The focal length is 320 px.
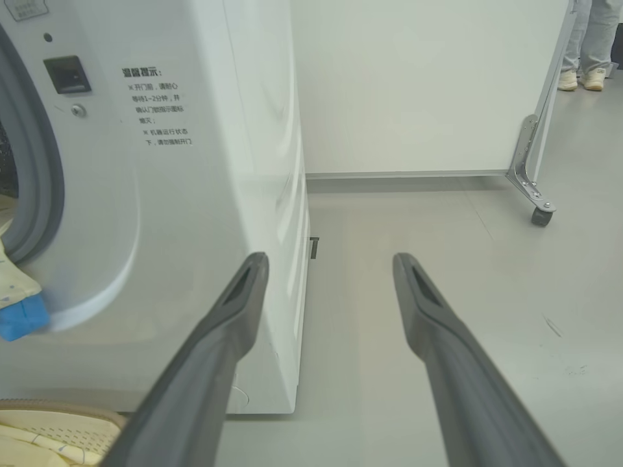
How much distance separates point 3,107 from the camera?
199mm

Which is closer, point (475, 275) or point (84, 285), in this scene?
point (84, 285)

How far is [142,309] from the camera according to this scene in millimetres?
284

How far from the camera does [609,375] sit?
451mm

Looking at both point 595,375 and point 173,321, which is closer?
point 173,321

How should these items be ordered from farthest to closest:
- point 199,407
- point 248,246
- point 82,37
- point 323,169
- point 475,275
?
point 323,169, point 475,275, point 248,246, point 82,37, point 199,407

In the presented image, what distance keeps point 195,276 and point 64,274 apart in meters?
0.130

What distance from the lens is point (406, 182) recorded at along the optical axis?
3.413 ft

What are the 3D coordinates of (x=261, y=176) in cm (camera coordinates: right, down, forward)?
(-4.3, -5.0, 28.7)

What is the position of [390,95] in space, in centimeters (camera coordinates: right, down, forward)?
(18.8, -32.7, 78.1)

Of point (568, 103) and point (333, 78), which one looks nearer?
point (333, 78)

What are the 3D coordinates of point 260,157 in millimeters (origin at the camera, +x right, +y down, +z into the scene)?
(-44, -65, 284)

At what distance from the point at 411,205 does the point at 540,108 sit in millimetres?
379

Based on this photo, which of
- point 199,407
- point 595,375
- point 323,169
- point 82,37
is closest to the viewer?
point 199,407

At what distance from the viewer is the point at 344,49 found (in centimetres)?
73.3

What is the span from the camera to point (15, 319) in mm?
272

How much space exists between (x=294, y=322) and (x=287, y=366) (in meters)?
0.088

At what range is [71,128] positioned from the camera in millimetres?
209

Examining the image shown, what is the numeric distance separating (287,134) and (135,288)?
0.971ft

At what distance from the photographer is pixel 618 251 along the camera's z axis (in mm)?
684

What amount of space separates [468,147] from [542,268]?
357 mm

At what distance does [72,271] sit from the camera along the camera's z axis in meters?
0.283

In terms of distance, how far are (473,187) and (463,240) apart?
0.303 m
